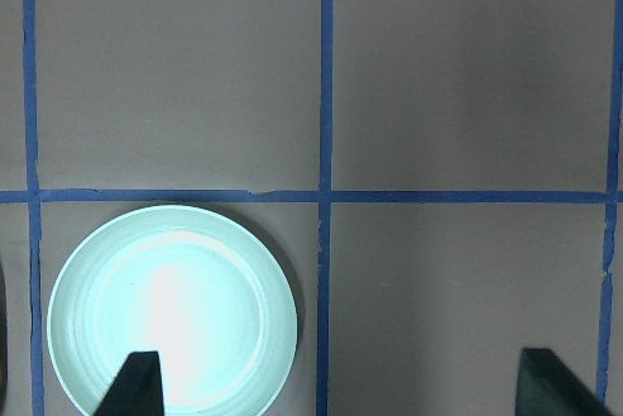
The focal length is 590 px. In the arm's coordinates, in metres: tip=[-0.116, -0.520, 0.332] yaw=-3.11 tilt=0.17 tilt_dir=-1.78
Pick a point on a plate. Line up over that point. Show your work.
Plate: pixel (175, 281)
Spot straight below the gripper: (303, 254)
Offset right in the picture ≈ -0.106 m
Offset up in the picture ≈ -0.021 m
Picture right, in the arm's axes = (cos(yaw), sin(yaw)) = (cos(-3.11), sin(-3.11)) = (-1.000, -0.032)
Picture up, in the arm's axes = (-sin(yaw), cos(yaw)) = (0.032, -1.000)
Move = offset right * picture right + offset up * picture up = -0.106 * (-1.000, -0.032) + (-0.021) * (0.032, -1.000) = (0.105, 0.024) m
Goal = tip + move = (-0.116, -0.520) + (0.105, 0.024) = (-0.011, -0.496) m
Length of the move = sqrt(0.105^2 + 0.024^2) = 0.108 m
Lined up to begin with (within 0.02 m)? 0.108 >= 0.02, so no
